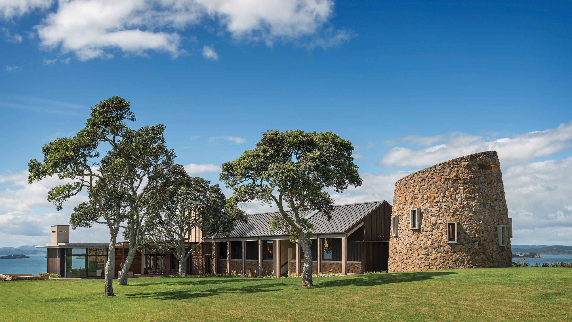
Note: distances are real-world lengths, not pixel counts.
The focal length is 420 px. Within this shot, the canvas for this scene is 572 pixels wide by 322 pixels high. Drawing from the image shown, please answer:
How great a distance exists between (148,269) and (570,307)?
37.2 meters

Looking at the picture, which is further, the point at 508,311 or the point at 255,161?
the point at 255,161

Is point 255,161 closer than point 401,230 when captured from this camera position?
Yes

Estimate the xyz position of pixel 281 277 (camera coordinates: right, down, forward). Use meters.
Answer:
(-0.37, 8.87, 32.44)

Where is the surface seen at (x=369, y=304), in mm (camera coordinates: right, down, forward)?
(2816, 4818, 14250)

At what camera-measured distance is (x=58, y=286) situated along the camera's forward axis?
2750 centimetres

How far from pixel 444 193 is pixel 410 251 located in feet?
13.0

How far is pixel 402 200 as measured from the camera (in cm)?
2623

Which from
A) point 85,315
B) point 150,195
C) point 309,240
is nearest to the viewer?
point 85,315

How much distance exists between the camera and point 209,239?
4031 centimetres

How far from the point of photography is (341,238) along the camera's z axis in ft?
98.7

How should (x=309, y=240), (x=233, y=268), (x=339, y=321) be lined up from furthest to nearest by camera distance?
(x=233, y=268)
(x=309, y=240)
(x=339, y=321)

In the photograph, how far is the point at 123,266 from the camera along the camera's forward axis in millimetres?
26734

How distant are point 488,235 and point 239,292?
545 inches

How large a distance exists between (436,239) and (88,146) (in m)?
18.7

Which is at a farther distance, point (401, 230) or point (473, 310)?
point (401, 230)

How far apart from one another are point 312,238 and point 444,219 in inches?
432

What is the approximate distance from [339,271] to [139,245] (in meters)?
18.4

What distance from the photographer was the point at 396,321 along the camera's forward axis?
1175 cm

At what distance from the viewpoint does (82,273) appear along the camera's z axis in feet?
123

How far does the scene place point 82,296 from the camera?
2059cm

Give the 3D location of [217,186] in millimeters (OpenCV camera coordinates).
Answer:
(-5993, 2227, 37281)

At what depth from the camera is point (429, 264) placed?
78.0ft
